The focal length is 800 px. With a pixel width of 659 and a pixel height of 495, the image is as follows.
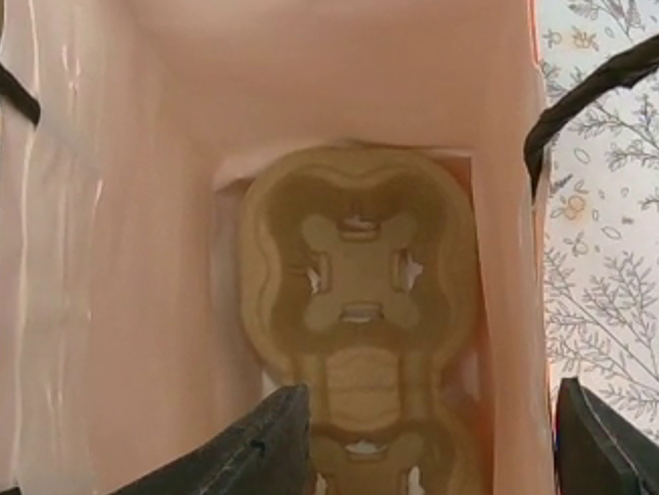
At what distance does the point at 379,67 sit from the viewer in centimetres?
25.8

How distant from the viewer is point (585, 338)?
1.313ft

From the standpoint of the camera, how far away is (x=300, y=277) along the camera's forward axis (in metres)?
0.28

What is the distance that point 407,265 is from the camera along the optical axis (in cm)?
27.7

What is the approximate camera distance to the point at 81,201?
211 millimetres

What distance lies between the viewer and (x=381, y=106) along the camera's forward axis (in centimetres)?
28.5

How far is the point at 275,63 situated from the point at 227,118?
0.04 meters

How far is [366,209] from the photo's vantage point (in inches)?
11.03

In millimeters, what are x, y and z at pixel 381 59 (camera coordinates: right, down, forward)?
(17, -59, 254)

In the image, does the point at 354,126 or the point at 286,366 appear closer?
the point at 286,366

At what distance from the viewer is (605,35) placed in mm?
434

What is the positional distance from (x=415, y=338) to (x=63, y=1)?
148mm

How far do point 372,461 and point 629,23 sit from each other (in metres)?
0.30

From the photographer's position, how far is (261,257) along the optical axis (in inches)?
10.99

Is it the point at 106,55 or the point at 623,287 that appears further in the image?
the point at 623,287

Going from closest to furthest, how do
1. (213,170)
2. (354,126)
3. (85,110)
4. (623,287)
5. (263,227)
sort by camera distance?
1. (85,110)
2. (263,227)
3. (354,126)
4. (213,170)
5. (623,287)

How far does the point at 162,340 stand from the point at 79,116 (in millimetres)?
87

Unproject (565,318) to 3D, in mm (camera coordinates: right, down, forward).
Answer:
(123, 37, 403)

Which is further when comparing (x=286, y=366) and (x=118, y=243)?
(x=286, y=366)

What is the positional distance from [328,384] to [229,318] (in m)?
0.07

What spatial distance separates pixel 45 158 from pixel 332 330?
117mm

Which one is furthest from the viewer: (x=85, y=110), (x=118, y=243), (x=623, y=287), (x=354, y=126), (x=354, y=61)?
(x=623, y=287)

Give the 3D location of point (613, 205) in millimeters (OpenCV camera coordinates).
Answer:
(152, -23, 414)
